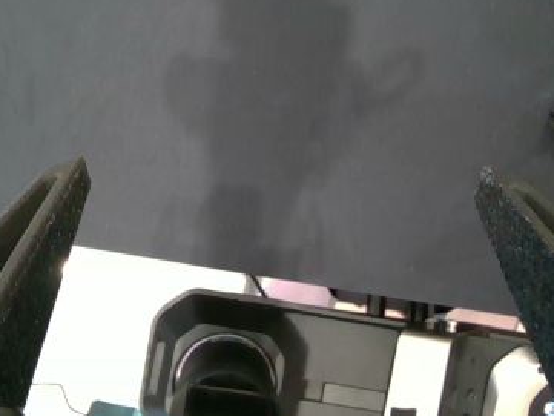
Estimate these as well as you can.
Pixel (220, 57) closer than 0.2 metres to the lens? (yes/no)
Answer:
No
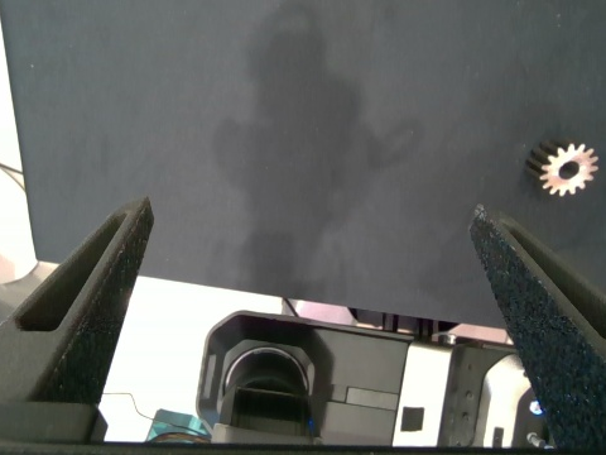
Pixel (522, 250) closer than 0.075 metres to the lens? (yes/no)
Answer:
No
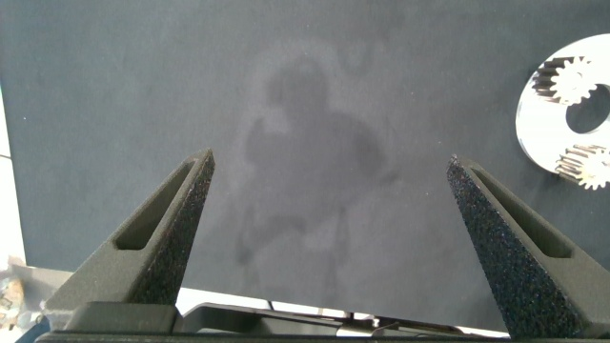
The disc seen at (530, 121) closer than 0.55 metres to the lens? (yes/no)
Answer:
Yes
